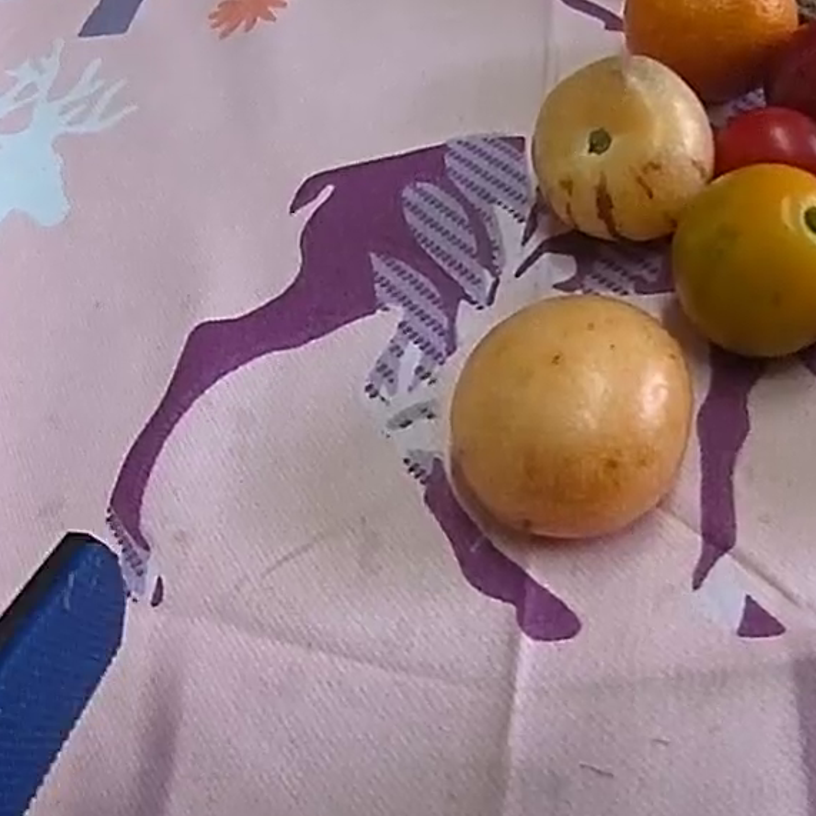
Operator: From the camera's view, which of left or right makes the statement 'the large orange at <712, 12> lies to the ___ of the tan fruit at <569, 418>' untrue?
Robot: left
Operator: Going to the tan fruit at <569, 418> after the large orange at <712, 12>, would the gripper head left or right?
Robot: left
